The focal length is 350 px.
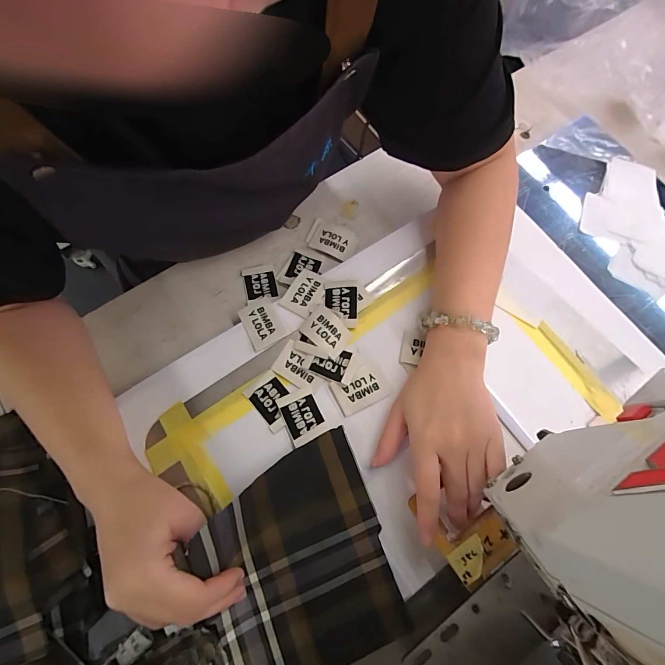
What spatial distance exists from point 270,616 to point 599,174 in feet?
1.863

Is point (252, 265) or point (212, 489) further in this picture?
point (252, 265)

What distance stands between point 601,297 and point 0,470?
22.70 inches

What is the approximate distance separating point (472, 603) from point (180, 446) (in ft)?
0.861

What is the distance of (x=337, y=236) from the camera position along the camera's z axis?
394mm

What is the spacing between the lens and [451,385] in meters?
0.286

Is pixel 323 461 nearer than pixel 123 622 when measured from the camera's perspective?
Yes

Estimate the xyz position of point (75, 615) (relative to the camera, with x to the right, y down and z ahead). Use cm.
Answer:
(-19.8, 21.8, 27.0)

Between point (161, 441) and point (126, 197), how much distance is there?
0.662ft

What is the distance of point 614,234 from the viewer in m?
0.387

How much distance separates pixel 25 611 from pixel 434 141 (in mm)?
474

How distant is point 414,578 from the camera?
0.286 meters

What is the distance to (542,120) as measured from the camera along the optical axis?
491mm

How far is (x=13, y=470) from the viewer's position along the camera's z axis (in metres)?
0.289

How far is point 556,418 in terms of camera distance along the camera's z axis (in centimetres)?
33.5

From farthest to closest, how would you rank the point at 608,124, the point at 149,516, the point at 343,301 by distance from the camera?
1. the point at 608,124
2. the point at 343,301
3. the point at 149,516

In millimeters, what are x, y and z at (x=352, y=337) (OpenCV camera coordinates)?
(20, 5, 342)

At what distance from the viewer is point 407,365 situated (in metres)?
0.335

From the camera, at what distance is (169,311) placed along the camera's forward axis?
1.213 ft

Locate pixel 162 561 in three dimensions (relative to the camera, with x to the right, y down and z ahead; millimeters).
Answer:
(-110, 149, 228)

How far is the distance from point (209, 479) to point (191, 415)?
58mm

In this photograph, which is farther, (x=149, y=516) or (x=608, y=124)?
(x=608, y=124)

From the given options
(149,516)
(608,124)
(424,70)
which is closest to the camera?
(149,516)
